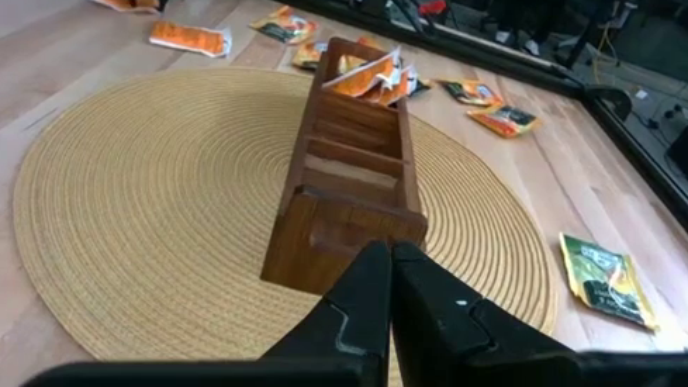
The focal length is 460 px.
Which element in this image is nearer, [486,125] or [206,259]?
[206,259]

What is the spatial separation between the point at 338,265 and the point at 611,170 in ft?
1.42

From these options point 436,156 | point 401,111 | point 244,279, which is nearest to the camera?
point 244,279

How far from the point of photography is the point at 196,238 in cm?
26.3

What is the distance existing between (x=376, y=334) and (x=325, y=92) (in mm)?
294

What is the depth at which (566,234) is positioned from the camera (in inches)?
15.19

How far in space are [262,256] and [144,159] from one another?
0.11 meters

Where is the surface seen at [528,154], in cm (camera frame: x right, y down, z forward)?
(20.2, -4.3, 49.4)

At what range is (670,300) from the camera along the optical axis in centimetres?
35.0

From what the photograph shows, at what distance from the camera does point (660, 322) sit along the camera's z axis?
1.065ft

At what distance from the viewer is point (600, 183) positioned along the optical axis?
19.24 inches

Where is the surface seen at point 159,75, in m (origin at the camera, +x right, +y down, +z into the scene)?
(-0.161, -0.104, 0.401)

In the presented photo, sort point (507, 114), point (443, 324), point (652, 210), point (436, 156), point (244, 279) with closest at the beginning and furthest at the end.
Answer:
point (443, 324)
point (244, 279)
point (436, 156)
point (652, 210)
point (507, 114)

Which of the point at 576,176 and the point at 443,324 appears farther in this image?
the point at 576,176

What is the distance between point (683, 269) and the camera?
39.4 centimetres

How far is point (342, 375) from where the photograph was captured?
35 mm

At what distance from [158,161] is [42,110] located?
9.2 centimetres

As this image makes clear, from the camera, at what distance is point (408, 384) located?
0.285 feet

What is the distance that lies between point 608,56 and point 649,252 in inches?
203.36

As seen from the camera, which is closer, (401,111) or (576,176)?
(401,111)

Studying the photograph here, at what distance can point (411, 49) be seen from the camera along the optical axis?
0.68m

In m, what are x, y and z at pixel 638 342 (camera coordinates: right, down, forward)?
(0.198, 0.101, 0.302)

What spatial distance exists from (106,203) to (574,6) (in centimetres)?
464.7
